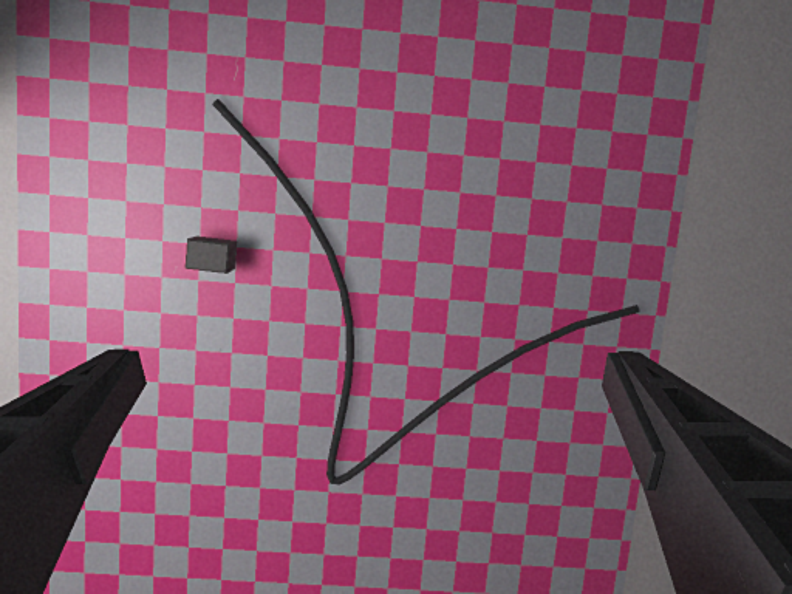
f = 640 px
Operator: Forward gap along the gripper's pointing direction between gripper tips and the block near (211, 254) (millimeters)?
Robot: 248mm
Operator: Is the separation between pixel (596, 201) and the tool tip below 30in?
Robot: yes
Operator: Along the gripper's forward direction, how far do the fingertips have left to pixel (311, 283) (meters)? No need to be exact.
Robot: 0.27m
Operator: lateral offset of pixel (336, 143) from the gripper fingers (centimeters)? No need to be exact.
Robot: left 4cm
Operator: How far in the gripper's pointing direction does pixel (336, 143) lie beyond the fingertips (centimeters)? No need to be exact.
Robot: 30cm
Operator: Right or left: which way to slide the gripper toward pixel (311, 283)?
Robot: left
